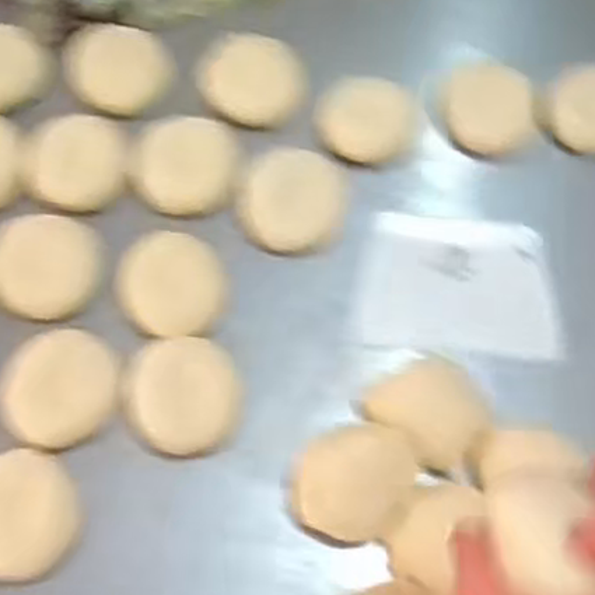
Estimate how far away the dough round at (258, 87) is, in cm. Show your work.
Opposite edges: (195, 80), (307, 80)
Actual size ≈ 7.9 cm
Size in pixels = 307 − 195 = 112 px
Focal length ≈ 990 px
Distance = focal length × actual size / size in pixels = 990 × 7.9 / 112 = 69.8 cm
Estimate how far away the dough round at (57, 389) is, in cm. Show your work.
Opposite edges: (0, 390), (118, 390)
Actual size ≈ 7.3 cm
Size in pixels = 118 − 0 = 118 px
Distance = focal length × actual size / size in pixels = 990 × 7.3 / 118 = 61.2 cm
